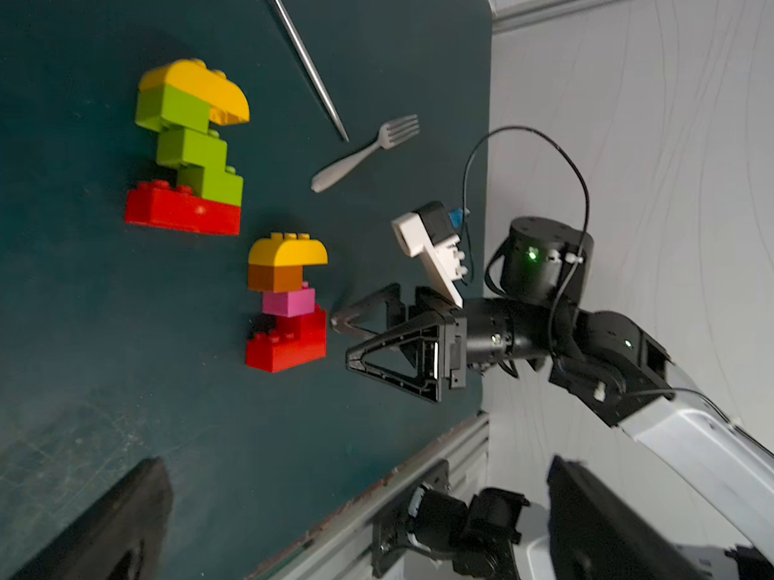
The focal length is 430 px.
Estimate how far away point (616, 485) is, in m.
0.702
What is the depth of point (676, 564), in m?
0.068
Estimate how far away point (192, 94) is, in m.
0.268
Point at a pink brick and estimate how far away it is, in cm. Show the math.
Position in the image: (282, 303)
Edges: (262, 308), (315, 295)
Span in the image = √((315 - 262)² + (308 - 295)²) = 55 px
True span ≈ 4.4 cm
Depth = focal length · true span / span in the image = 430 · 4.4 / 55 = 34.4 cm
